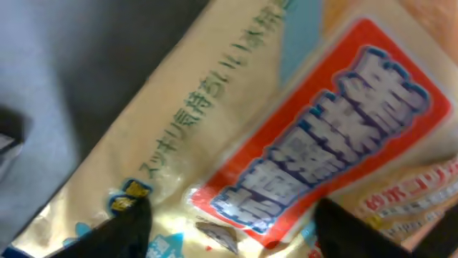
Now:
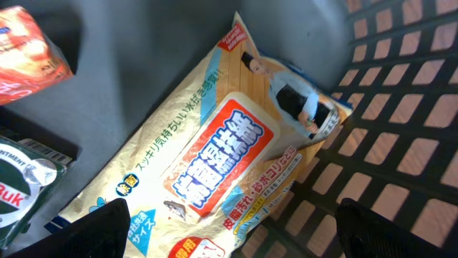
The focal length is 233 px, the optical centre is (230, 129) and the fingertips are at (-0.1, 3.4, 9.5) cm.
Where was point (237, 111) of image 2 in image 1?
[373, 51]
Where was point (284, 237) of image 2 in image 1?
out of view
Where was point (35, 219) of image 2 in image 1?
out of view
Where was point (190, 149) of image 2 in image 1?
[250, 139]
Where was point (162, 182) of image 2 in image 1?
[192, 196]
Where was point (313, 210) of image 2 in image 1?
out of view
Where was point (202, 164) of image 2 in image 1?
[274, 170]
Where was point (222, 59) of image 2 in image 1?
out of view
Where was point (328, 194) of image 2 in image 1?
out of view
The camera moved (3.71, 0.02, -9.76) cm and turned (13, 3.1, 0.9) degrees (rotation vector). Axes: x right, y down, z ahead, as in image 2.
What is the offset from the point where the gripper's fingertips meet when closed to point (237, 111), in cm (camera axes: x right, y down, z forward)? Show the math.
Match in image 1: (373, 51)
Lens distortion: small
With the camera's turn undone = (373, 51) rotated by (-13, -3.1, -0.9) degrees = (349, 106)
Disparity in x = 349 − 237 = 112 px
Pixels from centre = 349 − 230 = 119 px
Depth = (focal length × move right − pixels from centre × move ahead) / disparity = (233 × 3.71 − 119 × (-9.76)) / 112 = (864.43 − (-1161.44)) / 112 = 2025.87 / 112 = 18.1 cm
Right of the camera = (x − centre x) × depth / focal length = (237 − 230) × 18.1 / 233 = 0.5 cm
Down from the camera = (y − centre y) × depth / focal length = (111 − 129) × 18.1 / 233 = -1.4 cm
Offset = (right, down, depth) − fingertips = (0.5, -1.4, 18.1) − (-0.1, 3.4, 9.5) = (0.6, -4.8, 8.6) cm
Would closing now pinch that exact spot? no
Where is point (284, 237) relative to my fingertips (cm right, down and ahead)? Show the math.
Match in image 1: out of view, so can't triangulate
Depth ≈ 16.6 cm
Right of the camera = (x − centre x) × depth / focal length = (284 − 230) × 16.6 / 233 = 3.8 cm
Down from the camera = (y − centre y) × depth / focal length = (237 − 129) × 16.6 / 233 = 7.7 cm
Offset = (right, down, depth) − fingertips = (3.8, 7.7, 16.6) − (-0.1, 3.4, 9.5) = (3.9, 4.3, 7.1) cm
Would closing now pinch that exact spot? no
